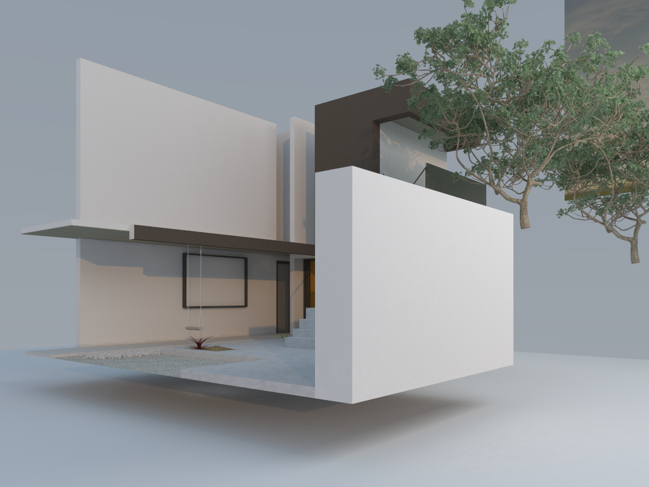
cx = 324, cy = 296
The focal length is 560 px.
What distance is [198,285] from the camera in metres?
13.4

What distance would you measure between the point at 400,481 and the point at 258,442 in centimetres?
203

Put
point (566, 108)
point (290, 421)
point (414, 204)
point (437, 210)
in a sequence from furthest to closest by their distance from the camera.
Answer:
point (566, 108), point (290, 421), point (437, 210), point (414, 204)

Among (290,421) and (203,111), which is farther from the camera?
(203,111)

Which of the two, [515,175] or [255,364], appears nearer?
[255,364]

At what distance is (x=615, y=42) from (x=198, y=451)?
21843 mm

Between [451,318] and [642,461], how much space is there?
2.59 meters

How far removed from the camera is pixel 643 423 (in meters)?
7.51

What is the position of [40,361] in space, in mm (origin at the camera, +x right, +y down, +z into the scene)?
(-7462, 1718, 14722)

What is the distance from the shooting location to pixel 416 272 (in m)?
6.49

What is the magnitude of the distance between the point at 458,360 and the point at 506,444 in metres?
1.28

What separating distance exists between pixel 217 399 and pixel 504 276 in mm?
5013

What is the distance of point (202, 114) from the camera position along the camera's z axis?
13554 mm

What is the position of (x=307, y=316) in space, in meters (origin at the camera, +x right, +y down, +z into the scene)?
(-0.35, 0.40, 11.08)

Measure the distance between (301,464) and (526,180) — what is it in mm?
8639

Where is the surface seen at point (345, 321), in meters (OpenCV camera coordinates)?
(0.21, 0.25, 5.60)

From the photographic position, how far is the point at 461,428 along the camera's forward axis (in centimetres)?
725

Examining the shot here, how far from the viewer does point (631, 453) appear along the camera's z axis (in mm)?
6100

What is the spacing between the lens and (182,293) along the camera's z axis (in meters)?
13.1

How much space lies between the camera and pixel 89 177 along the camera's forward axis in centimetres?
1137

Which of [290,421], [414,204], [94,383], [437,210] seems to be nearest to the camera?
[414,204]

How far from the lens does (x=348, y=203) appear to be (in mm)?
5574

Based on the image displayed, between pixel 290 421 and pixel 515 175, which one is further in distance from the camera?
pixel 515 175
